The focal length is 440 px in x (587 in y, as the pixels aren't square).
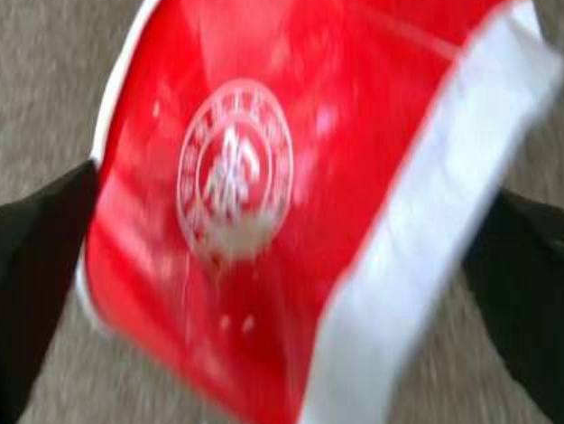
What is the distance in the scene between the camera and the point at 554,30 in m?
0.173

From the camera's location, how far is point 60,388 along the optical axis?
22.3 centimetres

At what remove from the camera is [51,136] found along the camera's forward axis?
20.5cm

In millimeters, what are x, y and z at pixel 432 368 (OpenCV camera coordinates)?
(63, 49, 195)

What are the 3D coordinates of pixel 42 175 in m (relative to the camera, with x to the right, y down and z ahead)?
(-0.122, -0.013, 0.209)

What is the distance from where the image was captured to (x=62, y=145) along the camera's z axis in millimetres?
205

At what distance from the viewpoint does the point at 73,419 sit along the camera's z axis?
224mm

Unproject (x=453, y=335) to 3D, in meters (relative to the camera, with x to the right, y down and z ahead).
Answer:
(0.070, 0.038, 0.192)

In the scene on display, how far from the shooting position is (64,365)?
221 mm

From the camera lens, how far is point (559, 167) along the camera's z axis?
178 mm

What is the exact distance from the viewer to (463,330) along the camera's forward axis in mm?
191

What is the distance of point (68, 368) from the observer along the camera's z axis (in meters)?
0.221
